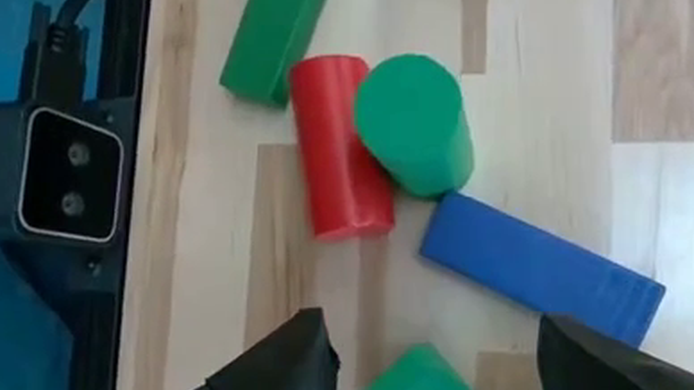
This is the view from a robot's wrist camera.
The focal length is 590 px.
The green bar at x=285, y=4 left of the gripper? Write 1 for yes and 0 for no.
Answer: 1
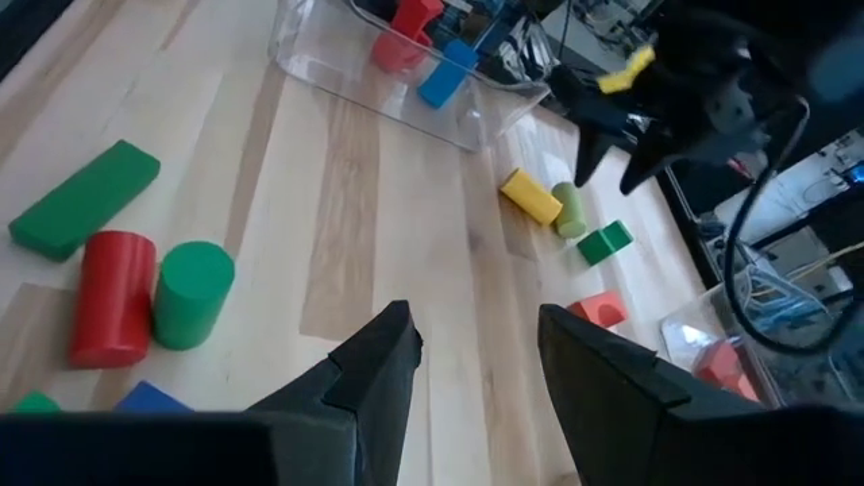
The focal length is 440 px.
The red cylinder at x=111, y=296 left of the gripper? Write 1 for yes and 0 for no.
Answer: 1
